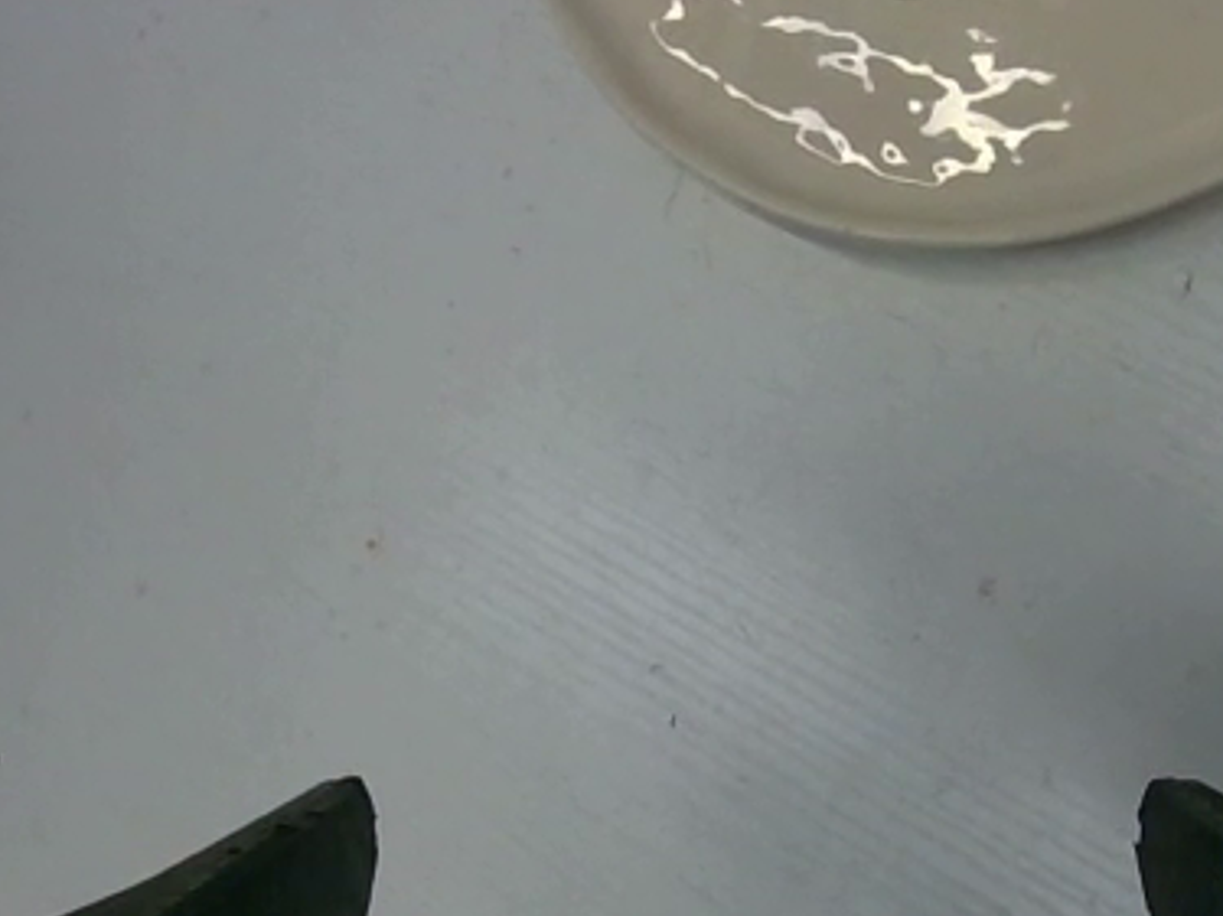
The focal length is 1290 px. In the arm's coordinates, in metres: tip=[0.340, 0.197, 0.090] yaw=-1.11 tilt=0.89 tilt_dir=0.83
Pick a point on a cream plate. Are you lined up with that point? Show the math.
Cream plate: pixel (914, 34)
Going straight down, the gripper lands at: (974, 724)
Gap right in the picture ~ -0.010 m
Gap up in the picture ~ 0.129 m
Picture right, in the arm's axes = (cos(yaw), sin(yaw)) = (cos(-1.11), sin(-1.11)) = (0.445, -0.896)
Picture up, in the arm's axes = (-sin(yaw), cos(yaw)) = (0.896, 0.445)
Move = gap right * picture right + gap up * picture up = -0.010 * (0.445, -0.896) + 0.129 * (0.896, 0.445) = (0.111, 0.066) m
Target = tip + move = (0.340, 0.197) + (0.111, 0.066) = (0.451, 0.263) m
Length of the move = sqrt(0.111**2 + 0.066**2) = 0.129 m
Lined up (within 0.02 m)? 0.129 >= 0.02, so no
